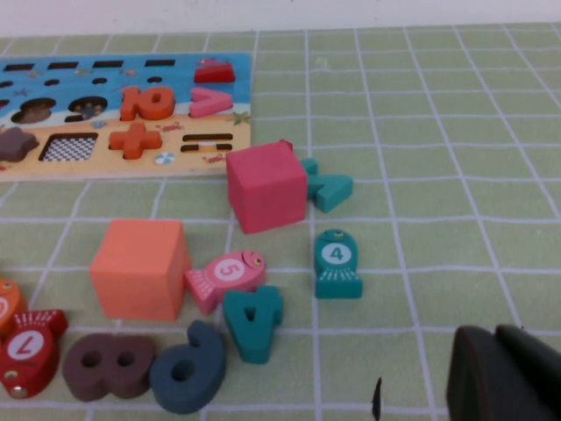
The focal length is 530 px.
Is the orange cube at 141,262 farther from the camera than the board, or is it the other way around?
The board

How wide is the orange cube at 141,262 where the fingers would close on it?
Roughly 4.6 cm

